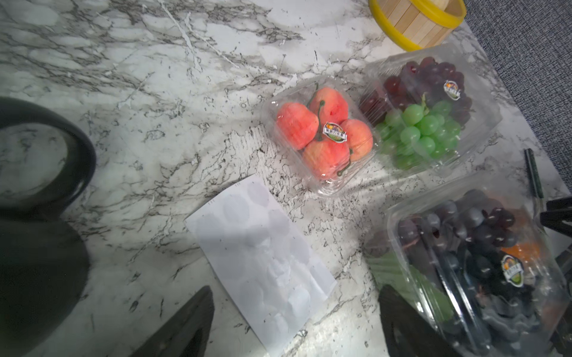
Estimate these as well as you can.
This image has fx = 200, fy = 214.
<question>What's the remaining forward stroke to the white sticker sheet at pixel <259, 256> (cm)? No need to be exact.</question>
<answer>5 cm or so.</answer>
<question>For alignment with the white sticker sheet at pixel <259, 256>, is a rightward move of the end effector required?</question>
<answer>no</answer>
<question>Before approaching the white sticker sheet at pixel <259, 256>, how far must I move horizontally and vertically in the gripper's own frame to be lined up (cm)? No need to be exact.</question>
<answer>Go 3 cm left and 3 cm down.</answer>
